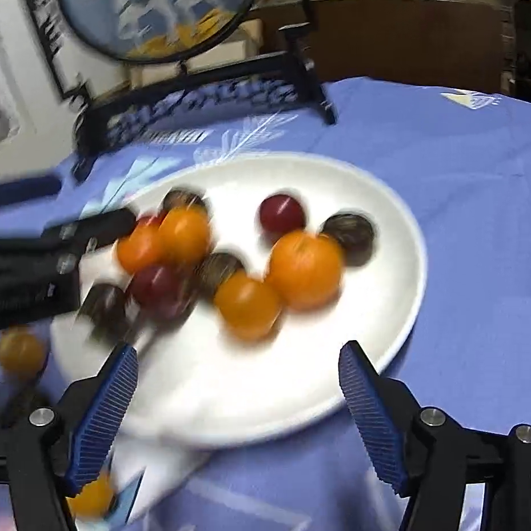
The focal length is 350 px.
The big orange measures 4.5 cm across.
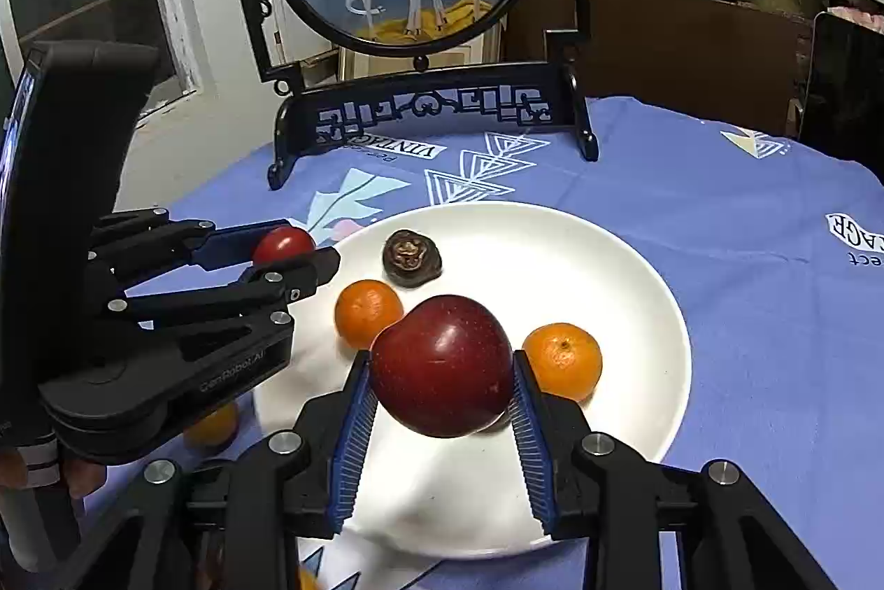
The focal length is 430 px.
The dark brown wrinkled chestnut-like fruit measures 4.2 cm across.
